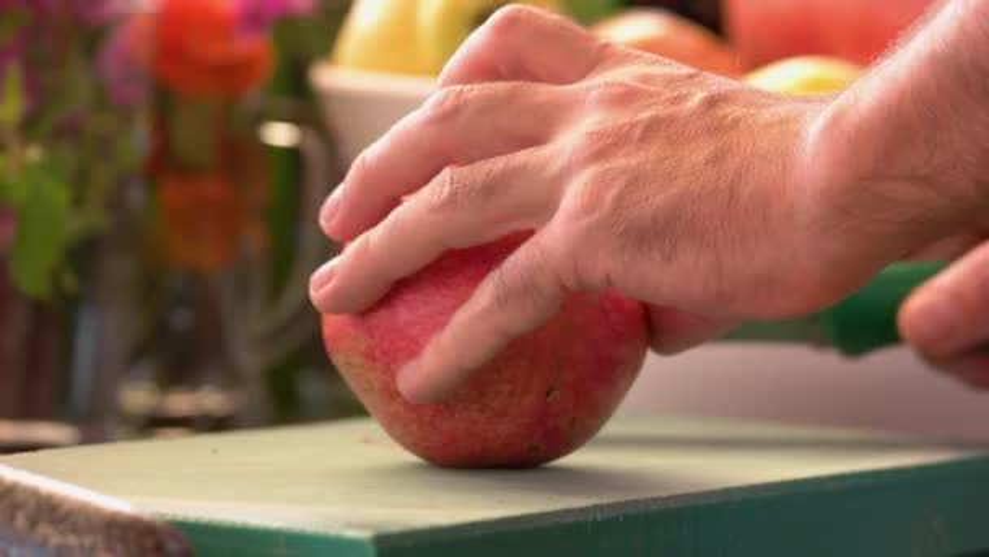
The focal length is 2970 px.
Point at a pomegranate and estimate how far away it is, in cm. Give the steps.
Pixel: (505, 388)
Edges: (332, 359), (631, 378)
Apparent size = sqrt((631 - 332)^2 + (378 - 359)^2) = 300 px
Physical size ≈ 8.8 cm
Distance = focal length * physical size / apparent size = 2970 * 8.8 / 300 = 87.1 cm
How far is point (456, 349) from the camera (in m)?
0.845
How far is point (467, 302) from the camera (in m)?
0.851
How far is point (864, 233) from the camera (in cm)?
80.7
